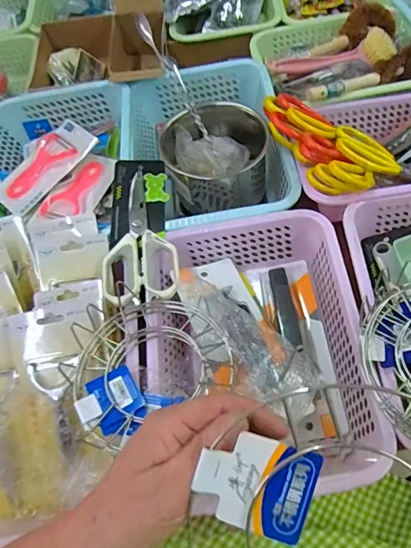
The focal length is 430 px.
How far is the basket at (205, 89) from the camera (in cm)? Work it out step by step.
Endpoints: (128, 119), (272, 92)
True span ≈ 23.6 cm
Span in the image = √((272 − 128)² + (119 − 92)²) = 147 px
Depth = focal length × true span / span in the image = 430 × 23.6 / 147 = 69.0 cm
